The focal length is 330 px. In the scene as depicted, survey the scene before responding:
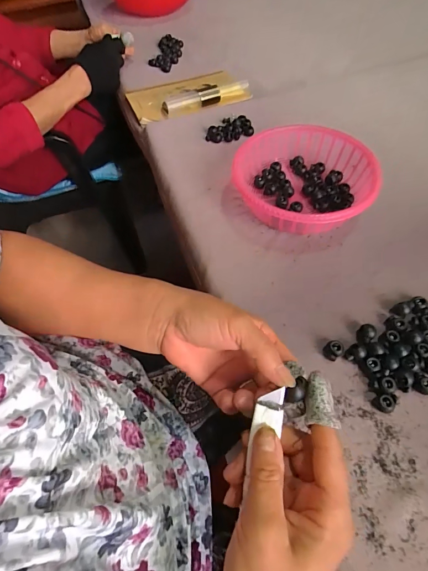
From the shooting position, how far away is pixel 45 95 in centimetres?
61.7

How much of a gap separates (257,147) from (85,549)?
1.428ft

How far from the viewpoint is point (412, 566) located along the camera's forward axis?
0.234 meters

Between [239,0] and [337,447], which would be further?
[239,0]

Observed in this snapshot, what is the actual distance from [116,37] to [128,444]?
0.762 metres

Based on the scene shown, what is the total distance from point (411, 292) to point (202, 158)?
33.4 centimetres

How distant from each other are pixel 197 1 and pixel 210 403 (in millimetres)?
1031

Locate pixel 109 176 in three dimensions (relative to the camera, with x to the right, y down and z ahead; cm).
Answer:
(-25.6, -26.5, 79.5)

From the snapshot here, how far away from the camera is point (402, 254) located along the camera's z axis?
0.387 meters

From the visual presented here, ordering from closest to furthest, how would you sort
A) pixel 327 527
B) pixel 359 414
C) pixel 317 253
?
pixel 327 527, pixel 359 414, pixel 317 253

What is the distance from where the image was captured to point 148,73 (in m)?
0.749

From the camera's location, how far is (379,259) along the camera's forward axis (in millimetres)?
382

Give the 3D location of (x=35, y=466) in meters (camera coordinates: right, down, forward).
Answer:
(-0.090, 0.091, 0.165)

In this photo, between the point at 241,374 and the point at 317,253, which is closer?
the point at 241,374

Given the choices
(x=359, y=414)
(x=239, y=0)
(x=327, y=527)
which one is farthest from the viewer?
(x=239, y=0)

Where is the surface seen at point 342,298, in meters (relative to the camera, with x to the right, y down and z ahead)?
(0.137, 0.014, 0.351)

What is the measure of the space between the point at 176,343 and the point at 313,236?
0.741 ft

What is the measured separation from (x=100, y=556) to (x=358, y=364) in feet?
0.800

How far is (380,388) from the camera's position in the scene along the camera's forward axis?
0.293 metres

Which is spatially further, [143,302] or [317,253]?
[317,253]

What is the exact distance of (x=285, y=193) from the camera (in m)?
0.421

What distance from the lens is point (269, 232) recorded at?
1.325 ft

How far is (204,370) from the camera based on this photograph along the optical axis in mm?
280
